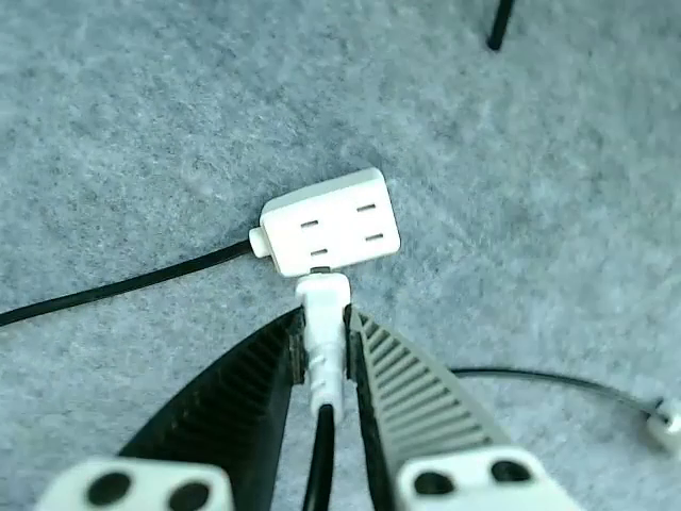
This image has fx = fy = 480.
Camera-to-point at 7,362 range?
21 cm
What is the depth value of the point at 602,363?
24 cm
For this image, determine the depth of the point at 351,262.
19 cm
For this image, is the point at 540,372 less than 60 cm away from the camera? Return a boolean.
true
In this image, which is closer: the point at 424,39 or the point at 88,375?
the point at 424,39
